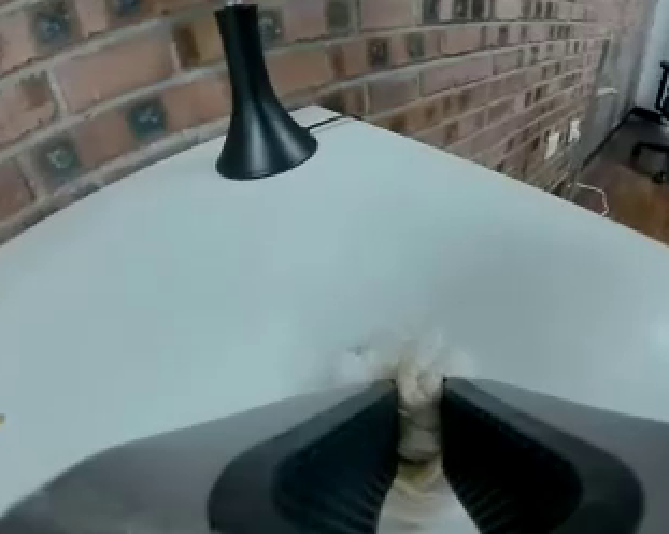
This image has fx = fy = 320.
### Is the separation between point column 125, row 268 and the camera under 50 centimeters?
Yes

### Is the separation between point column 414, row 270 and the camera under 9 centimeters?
No

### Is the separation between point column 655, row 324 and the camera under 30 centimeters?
Yes

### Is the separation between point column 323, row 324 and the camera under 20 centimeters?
Yes

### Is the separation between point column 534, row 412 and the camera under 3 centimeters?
No

